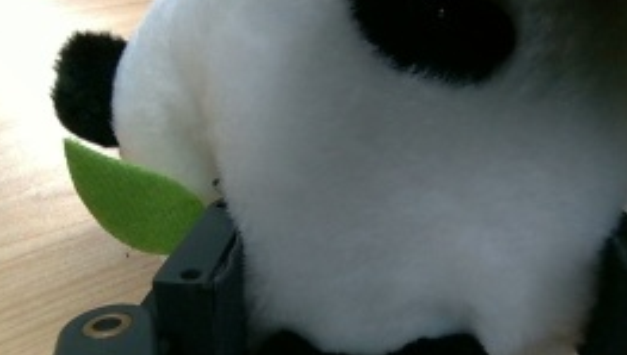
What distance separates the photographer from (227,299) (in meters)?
0.08

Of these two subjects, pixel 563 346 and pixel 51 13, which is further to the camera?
pixel 51 13

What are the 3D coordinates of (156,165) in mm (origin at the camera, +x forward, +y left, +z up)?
(121, 35, 2)

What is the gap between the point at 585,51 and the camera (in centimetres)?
8.4

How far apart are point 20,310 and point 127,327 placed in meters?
0.09

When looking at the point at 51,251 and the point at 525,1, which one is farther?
the point at 51,251

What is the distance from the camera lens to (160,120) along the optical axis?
4.73 inches

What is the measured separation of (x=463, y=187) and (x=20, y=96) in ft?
0.62

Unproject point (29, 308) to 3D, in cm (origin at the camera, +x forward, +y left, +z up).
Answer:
(14.4, 7.7, -3.6)

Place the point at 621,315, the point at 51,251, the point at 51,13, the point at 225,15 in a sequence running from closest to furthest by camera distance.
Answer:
the point at 621,315 → the point at 225,15 → the point at 51,251 → the point at 51,13

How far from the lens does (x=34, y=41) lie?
9.50 inches

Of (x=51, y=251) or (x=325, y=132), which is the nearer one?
(x=325, y=132)

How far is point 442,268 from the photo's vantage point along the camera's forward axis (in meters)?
0.09

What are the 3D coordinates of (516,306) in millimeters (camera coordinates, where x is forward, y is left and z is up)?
(92, -38, -24)

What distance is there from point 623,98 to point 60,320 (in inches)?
5.66

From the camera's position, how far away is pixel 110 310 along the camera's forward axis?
0.247ft

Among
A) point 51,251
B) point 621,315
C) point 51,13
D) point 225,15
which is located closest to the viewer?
point 621,315

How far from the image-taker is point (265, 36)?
0.09 m

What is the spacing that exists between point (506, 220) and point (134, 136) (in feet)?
0.27

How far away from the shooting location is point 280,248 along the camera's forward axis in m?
0.09

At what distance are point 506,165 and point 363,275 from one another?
0.103 ft

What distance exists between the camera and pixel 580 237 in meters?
0.08
